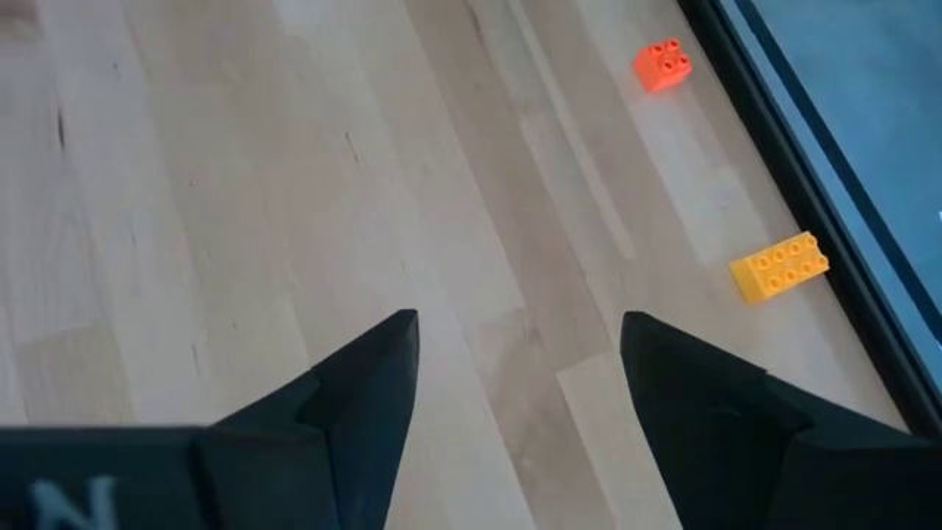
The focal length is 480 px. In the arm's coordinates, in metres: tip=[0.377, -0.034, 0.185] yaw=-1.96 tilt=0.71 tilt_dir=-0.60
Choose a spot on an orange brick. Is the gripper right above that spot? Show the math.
Orange brick: pixel (770, 271)
Going straight down, the gripper lands at: (428, 398)
Offset right in the picture ≈ 0.244 m
Offset up in the picture ≈ 0.091 m
Picture right, in the arm's axes = (cos(yaw), sin(yaw)) = (cos(-1.96), sin(-1.96)) = (-0.379, -0.925)
Picture up, in the arm's axes = (-sin(yaw), cos(yaw)) = (0.925, -0.379)
Move = offset right * picture right + offset up * picture up = 0.244 * (-0.379, -0.925) + 0.091 * (0.925, -0.379) = (-0.008, -0.260) m
New position = tip + move = (0.377, -0.034) + (-0.008, -0.260) = (0.369, -0.294) m
Distance to move = sqrt((-0.008)^2 + (-0.260)^2) = 0.260 m
Lined up (within 0.02 m)? 0.260 >= 0.02, so no
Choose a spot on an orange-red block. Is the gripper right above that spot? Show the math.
Orange-red block: pixel (663, 64)
Going straight down, the gripper lands at: (428, 398)
Offset right in the picture ≈ 0.175 m
Offset up in the picture ≈ 0.256 m
Picture right, in the arm's axes = (cos(yaw), sin(yaw)) = (cos(-1.96), sin(-1.96)) = (-0.379, -0.925)
Picture up, in the arm's axes = (-sin(yaw), cos(yaw)) = (0.925, -0.379)
Move = offset right * picture right + offset up * picture up = 0.175 * (-0.379, -0.925) + 0.256 * (0.925, -0.379) = (0.170, -0.259) m
New position = tip + move = (0.377, -0.034) + (0.170, -0.259) = (0.547, -0.293) m
Distance to move = sqrt(0.170^2 + (-0.259)^2) = 0.310 m
Lined up (within 0.02 m)? 0.310 >= 0.02, so no
